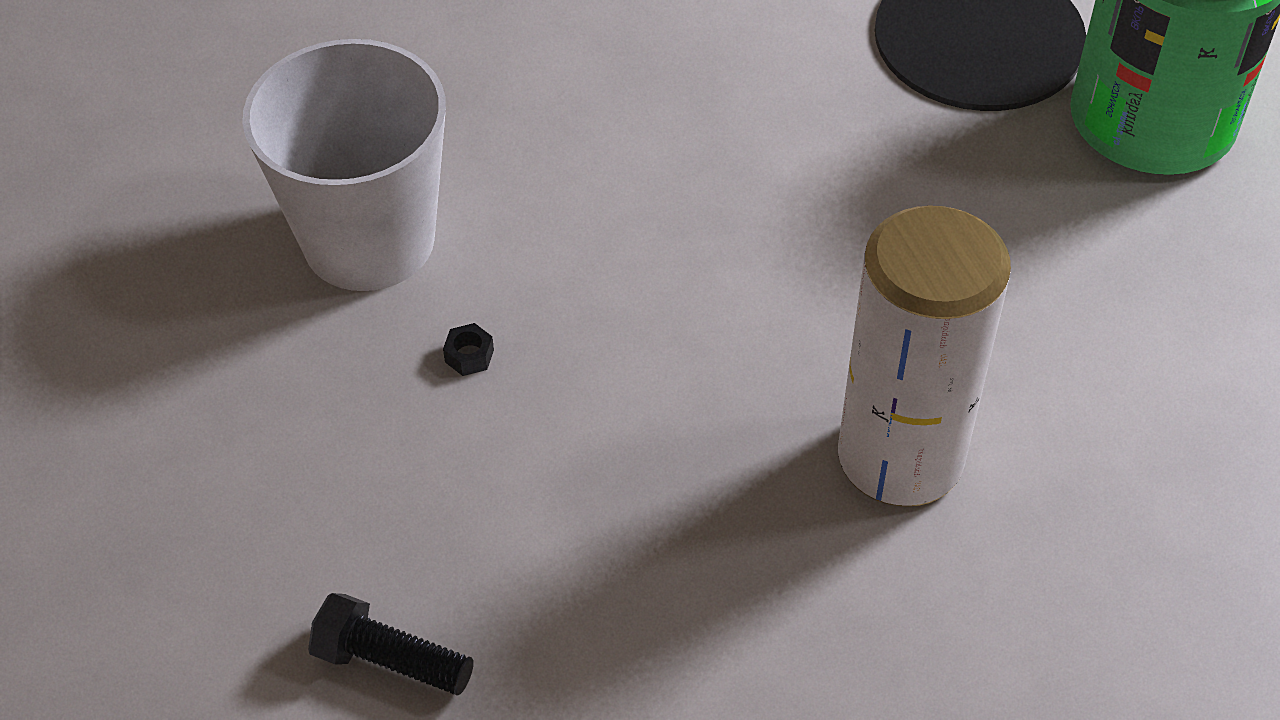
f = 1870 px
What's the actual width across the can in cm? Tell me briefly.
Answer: Probably around 5.1 cm.
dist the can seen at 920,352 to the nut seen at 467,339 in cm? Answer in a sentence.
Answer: It's about 22.4 cm.
